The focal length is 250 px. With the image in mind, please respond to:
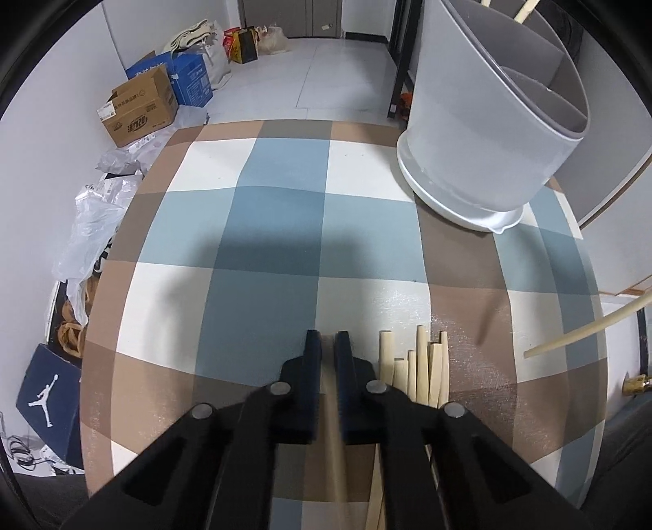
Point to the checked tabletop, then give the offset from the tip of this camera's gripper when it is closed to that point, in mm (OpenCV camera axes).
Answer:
[261,212], offset (-42, -77, 25)

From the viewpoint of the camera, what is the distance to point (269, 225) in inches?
5.99

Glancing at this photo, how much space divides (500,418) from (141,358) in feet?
0.720

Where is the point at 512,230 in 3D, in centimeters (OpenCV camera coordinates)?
(15.0, -3.8, 15.9)

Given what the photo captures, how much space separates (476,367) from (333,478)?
0.100 m

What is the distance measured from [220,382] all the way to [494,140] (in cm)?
18.5

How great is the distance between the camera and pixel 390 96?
0.932m

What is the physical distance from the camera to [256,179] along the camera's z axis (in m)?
0.167

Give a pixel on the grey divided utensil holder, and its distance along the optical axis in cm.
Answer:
(481, 135), 9.1 cm

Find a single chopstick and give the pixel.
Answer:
(331, 412)

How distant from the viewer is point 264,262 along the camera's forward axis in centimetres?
14.2

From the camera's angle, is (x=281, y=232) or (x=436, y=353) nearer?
(x=436, y=353)

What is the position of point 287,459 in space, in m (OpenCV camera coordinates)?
(-0.019, 0.091, 0.102)

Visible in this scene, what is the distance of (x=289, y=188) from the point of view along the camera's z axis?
16.4 centimetres

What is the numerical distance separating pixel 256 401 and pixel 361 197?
13.9cm

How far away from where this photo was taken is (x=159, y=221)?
0.152 metres

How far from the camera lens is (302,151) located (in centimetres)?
18.0

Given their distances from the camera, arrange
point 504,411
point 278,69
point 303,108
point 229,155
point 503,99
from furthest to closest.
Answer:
1. point 278,69
2. point 303,108
3. point 229,155
4. point 504,411
5. point 503,99

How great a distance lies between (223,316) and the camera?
0.130 metres

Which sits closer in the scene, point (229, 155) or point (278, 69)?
point (229, 155)
